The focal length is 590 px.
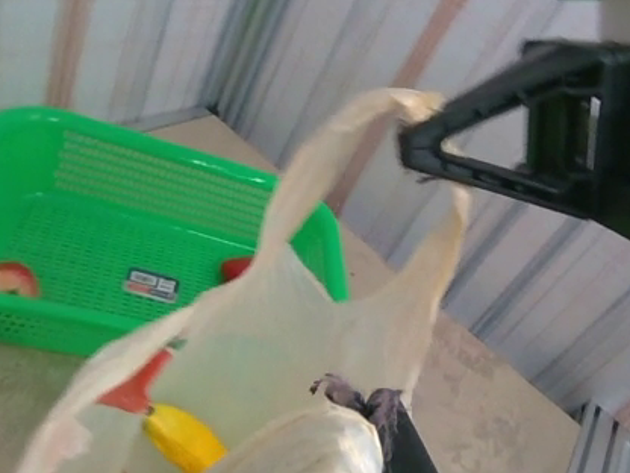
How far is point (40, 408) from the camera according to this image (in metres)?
0.508

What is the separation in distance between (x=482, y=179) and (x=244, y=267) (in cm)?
46.2

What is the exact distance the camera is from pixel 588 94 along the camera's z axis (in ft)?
0.685

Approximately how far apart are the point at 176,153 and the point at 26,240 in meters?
0.175

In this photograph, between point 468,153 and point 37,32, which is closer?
point 37,32

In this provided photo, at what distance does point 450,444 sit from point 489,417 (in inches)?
3.34

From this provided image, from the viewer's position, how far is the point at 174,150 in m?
0.665

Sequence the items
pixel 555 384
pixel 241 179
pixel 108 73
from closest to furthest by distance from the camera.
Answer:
pixel 241 179 < pixel 108 73 < pixel 555 384

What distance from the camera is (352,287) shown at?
780mm

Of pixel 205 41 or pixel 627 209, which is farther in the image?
pixel 205 41

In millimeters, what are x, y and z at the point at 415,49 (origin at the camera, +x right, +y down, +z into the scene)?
(137, -254, 784)

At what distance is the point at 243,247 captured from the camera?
2.415 feet

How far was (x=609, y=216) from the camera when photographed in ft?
0.709

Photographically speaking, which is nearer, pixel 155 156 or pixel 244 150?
pixel 155 156

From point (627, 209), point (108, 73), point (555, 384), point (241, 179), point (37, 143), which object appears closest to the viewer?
point (627, 209)

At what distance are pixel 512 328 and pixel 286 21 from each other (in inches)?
22.08

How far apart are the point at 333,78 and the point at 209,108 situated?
8.98 inches

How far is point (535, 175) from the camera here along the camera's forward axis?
230 millimetres

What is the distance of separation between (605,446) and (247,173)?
1.903 feet

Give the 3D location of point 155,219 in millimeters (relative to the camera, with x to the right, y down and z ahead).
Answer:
(-185, -21, 703)

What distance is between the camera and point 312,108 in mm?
905

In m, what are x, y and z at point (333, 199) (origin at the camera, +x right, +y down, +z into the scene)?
(0.031, -0.059, 0.940)

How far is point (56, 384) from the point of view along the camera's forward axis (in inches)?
20.76
